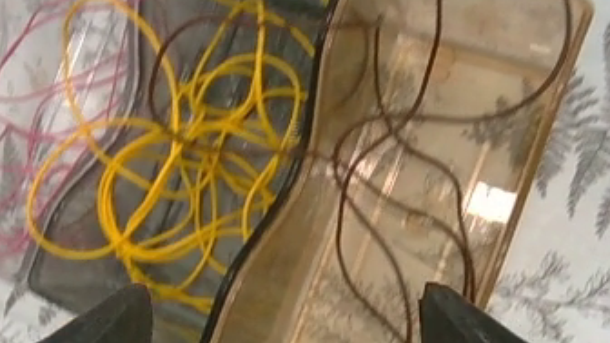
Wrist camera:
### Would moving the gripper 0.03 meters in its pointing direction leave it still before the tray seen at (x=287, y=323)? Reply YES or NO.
YES

